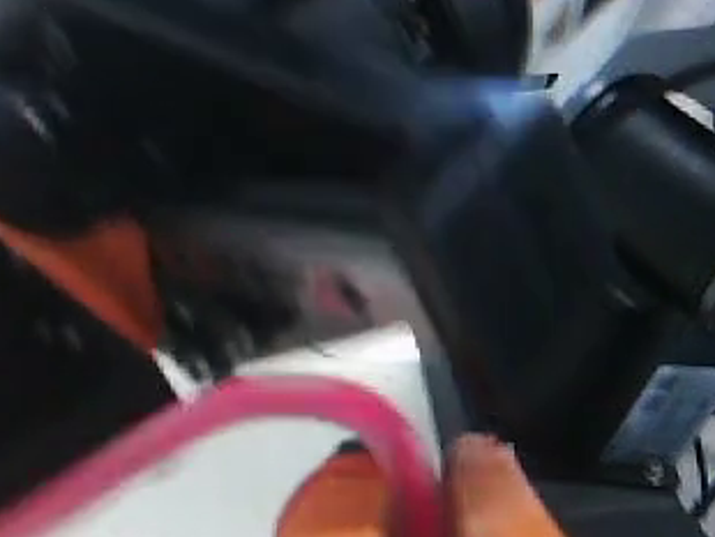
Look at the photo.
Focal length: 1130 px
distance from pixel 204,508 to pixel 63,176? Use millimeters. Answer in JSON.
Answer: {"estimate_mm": 279}
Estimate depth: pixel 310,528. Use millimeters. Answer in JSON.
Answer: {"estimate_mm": 95}
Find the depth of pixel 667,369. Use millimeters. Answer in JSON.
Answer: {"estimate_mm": 402}
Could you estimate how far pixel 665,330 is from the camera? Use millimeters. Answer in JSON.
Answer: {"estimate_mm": 390}
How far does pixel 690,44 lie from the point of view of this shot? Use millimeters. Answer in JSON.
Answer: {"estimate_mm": 375}
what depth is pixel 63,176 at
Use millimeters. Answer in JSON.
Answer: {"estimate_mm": 140}
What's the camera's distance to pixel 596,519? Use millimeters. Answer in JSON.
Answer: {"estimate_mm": 419}
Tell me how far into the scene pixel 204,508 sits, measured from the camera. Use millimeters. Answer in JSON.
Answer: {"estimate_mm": 401}
